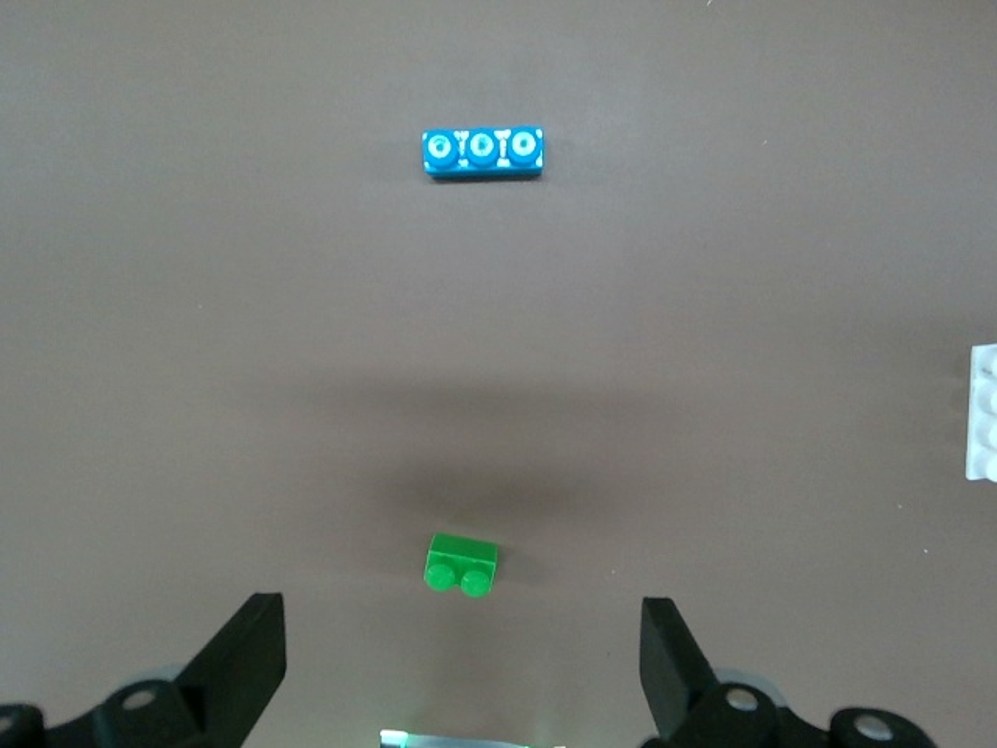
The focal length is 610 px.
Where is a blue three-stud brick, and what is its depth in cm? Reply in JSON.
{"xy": [483, 151], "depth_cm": 46.0}
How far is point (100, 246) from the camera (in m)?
0.525
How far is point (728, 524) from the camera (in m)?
0.573
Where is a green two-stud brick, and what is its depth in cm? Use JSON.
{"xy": [465, 564], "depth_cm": 54.8}
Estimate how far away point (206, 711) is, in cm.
11.8
